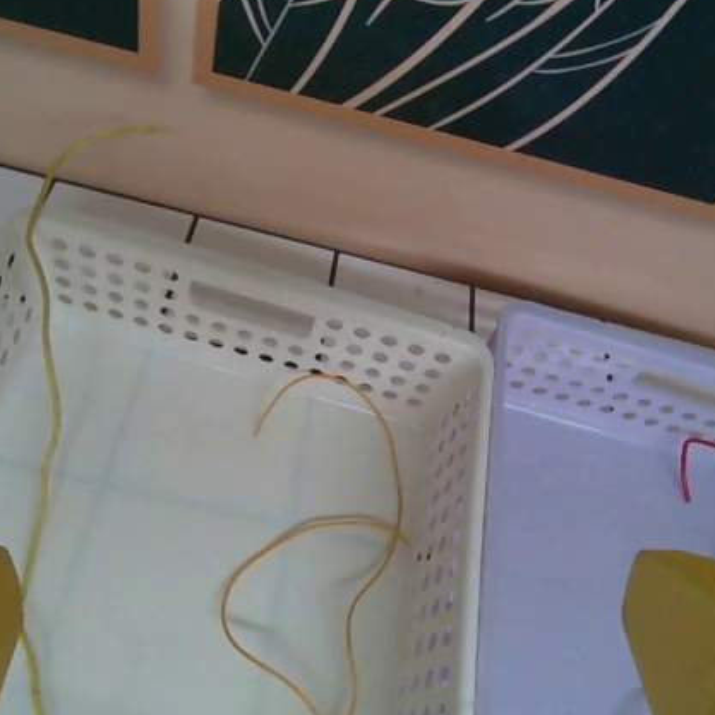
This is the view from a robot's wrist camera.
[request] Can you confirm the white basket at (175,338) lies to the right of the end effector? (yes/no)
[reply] No.
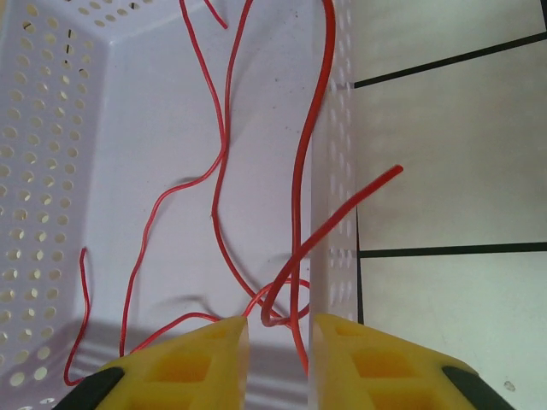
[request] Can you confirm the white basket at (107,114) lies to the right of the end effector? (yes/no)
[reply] No.
